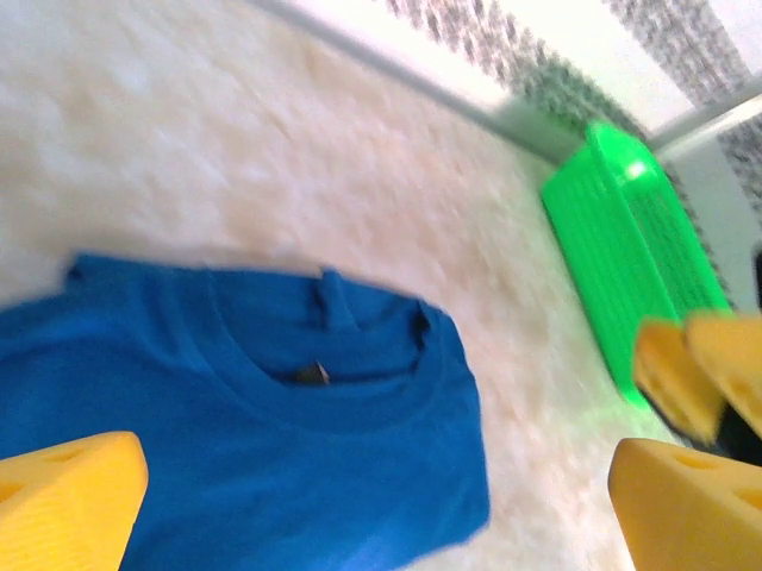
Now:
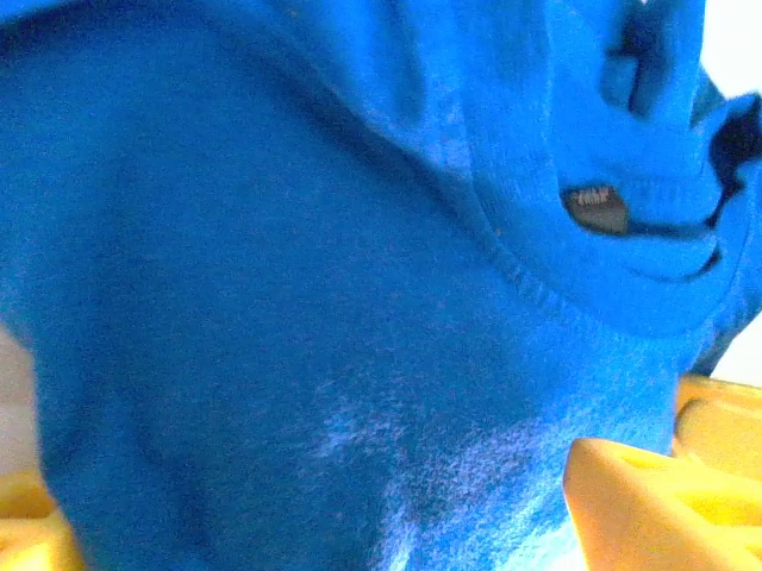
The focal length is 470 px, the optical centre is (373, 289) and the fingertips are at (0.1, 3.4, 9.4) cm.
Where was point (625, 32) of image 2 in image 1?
[314, 294]
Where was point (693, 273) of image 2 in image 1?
[384, 394]
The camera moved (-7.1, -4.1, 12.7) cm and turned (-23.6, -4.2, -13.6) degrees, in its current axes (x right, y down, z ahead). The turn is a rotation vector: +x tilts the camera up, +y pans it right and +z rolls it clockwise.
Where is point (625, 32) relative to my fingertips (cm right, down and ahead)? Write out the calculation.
Same point in image 1: (314, 294)
Lens distortion: small
Corrected for the turn = (314, 294) rotated by (23.6, 4.2, 13.6) degrees = (370, 80)
Disparity in x = 370 - 625 = -255 px
Pixels from centre = 370 - 373 = -3 px
Depth = (focal length × move right - pixels from centre × move ahead) / disparity = (470 × (-7.1) - (-3) × 12.7) / (-255) = (-3337 - (-38.1)) / (-255) = -3298.9 / (-255) = 12.9 cm
Right of the camera ≈ 7.0 cm
Down from the camera ≈ -7.2 cm
From the fingertips = (right, down, depth) - fingertips = (7.0, -7.2, 12.9) - (0.1, 3.4, 9.4) = (6.9, -10.6, 3.5) cm
Between the fingers? no
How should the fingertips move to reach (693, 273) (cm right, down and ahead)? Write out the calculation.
Same point in image 1: (384, 394)
Lens distortion: small
Corrected for the turn = (384, 394) rotated by (23.6, 4.2, 13.6) degrees = (417, 203)
Disparity in x = 417 - 693 = -276 px
Pixels from centre = 417 - 373 = 44 px
Depth = (focal length × move right - pixels from centre × move ahead) / disparity = (470 × (-7.1) - 44 × 12.7) / (-276) = (-3337 - 558.8) / (-276) = -3895.8 / (-276) = 14.1 cm
Right of the camera = (x - centre x) × depth / focal length = (693 - 373) × 14.1 / 470 = 9.6 cm
Down from the camera = (y - centre y) × depth / focal length = (273 - 289) × 14.1 / 470 = -0.5 cm
From the fingertips = (right, down, depth) - fingertips = (9.6, -0.5, 14.1) - (0.1, 3.4, 9.4) = (9.5, -3.9, 4.7) cm
Between the fingers? no
